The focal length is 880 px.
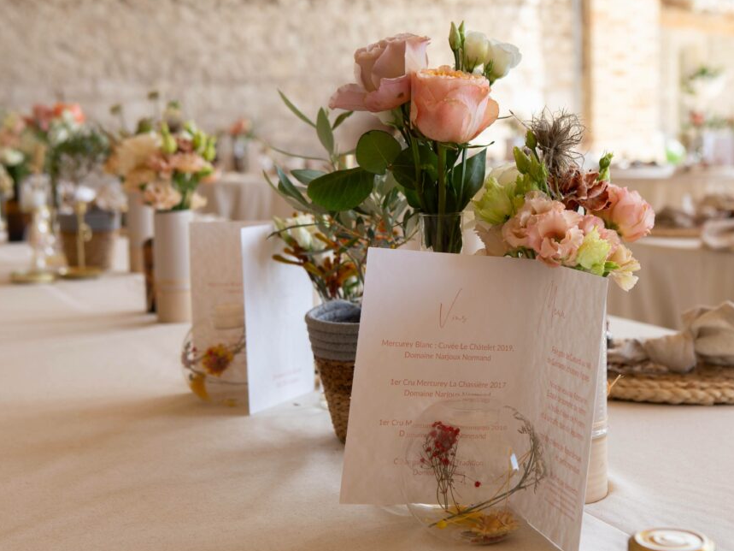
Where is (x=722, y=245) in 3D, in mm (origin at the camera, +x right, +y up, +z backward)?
(960, 80, -2362)

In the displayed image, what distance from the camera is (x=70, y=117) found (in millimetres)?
3323

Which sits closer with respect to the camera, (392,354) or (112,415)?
(392,354)

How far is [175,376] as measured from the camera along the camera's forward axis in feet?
4.61

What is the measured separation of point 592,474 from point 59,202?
260 cm

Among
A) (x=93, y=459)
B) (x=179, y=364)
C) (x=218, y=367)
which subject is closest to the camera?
(x=93, y=459)

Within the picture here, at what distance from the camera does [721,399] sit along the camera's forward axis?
1109mm

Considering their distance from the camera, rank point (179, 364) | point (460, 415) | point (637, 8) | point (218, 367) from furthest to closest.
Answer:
point (637, 8) → point (179, 364) → point (218, 367) → point (460, 415)

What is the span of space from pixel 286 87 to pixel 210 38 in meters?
0.80

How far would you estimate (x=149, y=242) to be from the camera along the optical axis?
191 cm

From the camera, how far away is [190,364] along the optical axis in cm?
128

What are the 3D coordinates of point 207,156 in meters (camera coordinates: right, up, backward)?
(-0.33, 0.25, -1.83)

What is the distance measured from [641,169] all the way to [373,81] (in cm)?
502

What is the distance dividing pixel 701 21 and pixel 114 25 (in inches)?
252

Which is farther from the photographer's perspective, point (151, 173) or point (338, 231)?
point (151, 173)

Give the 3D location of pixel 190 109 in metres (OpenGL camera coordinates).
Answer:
(-1.59, 1.49, -8.00)

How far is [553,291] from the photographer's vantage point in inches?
30.6

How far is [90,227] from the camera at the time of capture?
8.62 ft

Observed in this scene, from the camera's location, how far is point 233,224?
1.31 m

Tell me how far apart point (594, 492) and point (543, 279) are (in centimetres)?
22

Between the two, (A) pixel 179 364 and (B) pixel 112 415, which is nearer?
(B) pixel 112 415

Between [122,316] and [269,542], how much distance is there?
4.07 feet

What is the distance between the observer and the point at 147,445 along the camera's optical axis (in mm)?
1079
